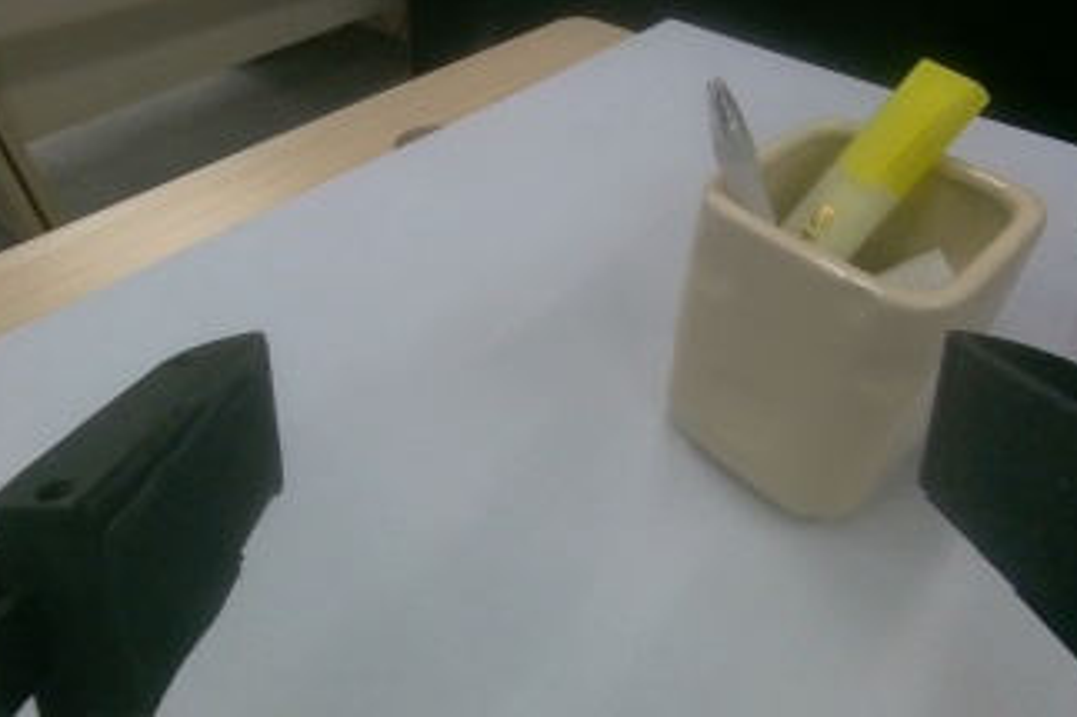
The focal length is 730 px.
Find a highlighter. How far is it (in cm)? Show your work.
Pixel: (888, 151)
Endpoints: (858, 136), (916, 186)
Apparent size = √((916 - 858)² + (186 - 136)²) = 77 px
Physical size ≈ 2.4 cm
Depth = focal length × physical size / apparent size = 730 × 2.4 / 77 = 22.8 cm
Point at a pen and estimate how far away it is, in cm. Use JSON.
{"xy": [735, 145], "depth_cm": 20.6}
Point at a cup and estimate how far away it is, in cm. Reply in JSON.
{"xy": [838, 368], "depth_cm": 20.2}
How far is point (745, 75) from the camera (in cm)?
51.7
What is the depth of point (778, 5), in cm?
90.5
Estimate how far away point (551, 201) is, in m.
0.40
